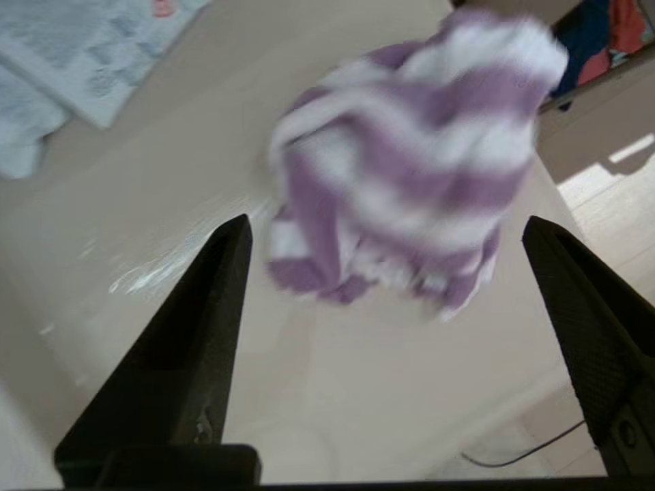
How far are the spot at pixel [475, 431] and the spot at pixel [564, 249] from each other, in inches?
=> That's roughly 10.7 inches.
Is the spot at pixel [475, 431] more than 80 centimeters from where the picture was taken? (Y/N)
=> N.
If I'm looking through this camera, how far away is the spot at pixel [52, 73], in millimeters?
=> Maybe 285 millimeters.
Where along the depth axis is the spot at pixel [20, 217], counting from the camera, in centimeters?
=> 32.4 centimeters or so.
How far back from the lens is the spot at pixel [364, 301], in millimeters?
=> Roughly 324 millimeters.
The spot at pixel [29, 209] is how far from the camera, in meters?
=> Around 0.323 meters.
